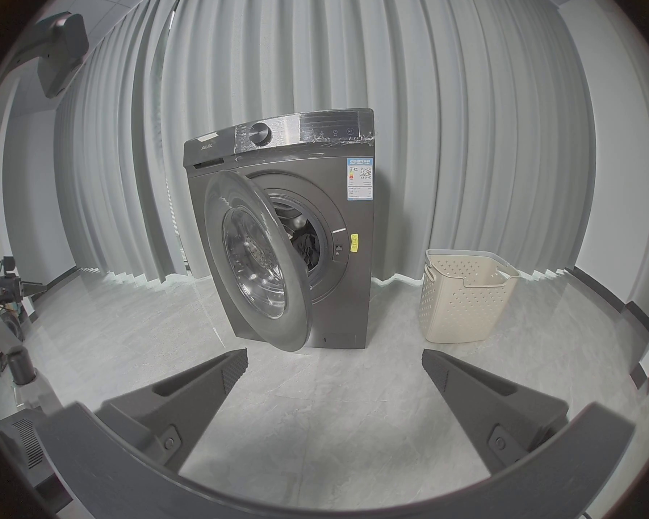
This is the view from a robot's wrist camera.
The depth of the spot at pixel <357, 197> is 48.1 centimeters.
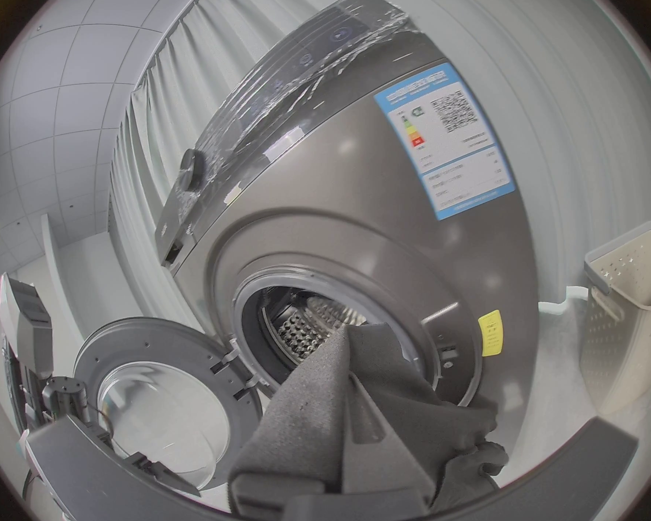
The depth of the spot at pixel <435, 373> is 18.5 centimeters.
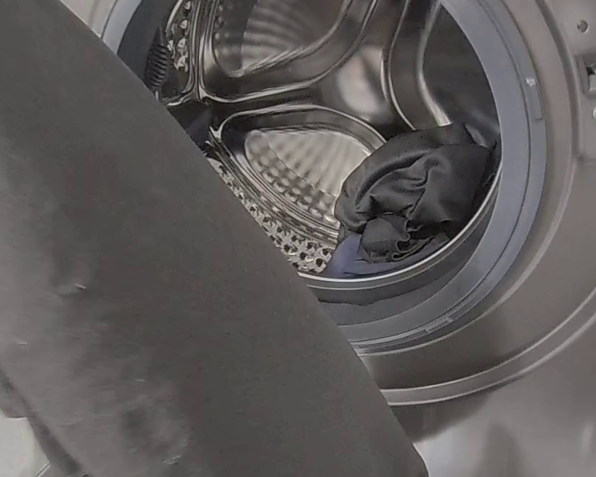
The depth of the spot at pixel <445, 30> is 41.7 centimeters.
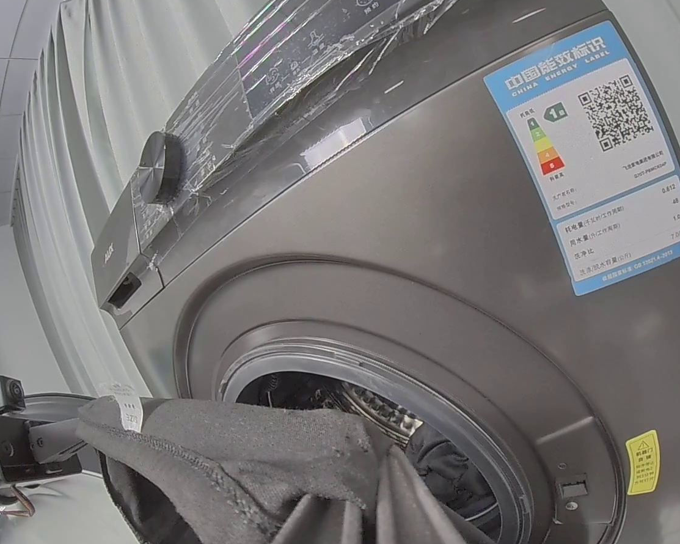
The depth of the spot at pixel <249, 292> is 24.3 centimeters.
